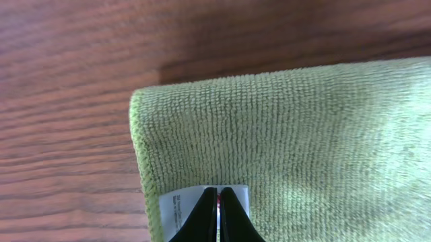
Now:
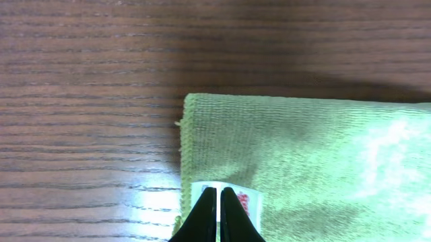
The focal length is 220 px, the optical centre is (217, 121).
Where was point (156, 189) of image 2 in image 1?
[105, 191]
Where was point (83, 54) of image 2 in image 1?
[15, 67]
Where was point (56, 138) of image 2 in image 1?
[9, 152]
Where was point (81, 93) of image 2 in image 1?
[21, 105]
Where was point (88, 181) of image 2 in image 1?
[44, 189]
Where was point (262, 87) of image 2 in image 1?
[189, 67]
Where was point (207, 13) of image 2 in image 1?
out of view
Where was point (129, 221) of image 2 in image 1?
[87, 226]
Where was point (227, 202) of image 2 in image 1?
on the gripper
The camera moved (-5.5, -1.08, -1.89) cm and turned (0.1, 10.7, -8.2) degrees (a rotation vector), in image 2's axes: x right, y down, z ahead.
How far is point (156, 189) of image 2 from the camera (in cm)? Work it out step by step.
Match in image 1: (105, 191)
Lens distortion: small
With the camera's turn undone = (105, 191) rotated by (-0.1, -10.7, 8.2) degrees = (36, 179)
Shift in x = 36 - 156 = -120 px
Pixels from centre = 36 - 217 = -181 px
Depth = (focal length · move right - pixels from centre · move ahead) / shift = (220 · (-5.5) - (-181) · (-1.89)) / (-120) = (-1210 - 342.09) / (-120) = -1552.09 / (-120) = 12.9 cm
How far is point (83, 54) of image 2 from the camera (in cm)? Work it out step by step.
Match in image 1: (15, 67)
Lens distortion: small
With the camera's turn undone = (15, 67) rotated by (-0.1, -10.7, 8.2) degrees = (-64, 17)
Shift in x = -64 - 83 = -147 px
Pixels from centre = -64 - 217 = -281 px
Depth = (focal length · move right - pixels from centre · move ahead) / shift = (220 · (-5.5) - (-281) · (-1.89)) / (-147) = (-1210 - 531.09) / (-147) = -1741.09 / (-147) = 11.8 cm
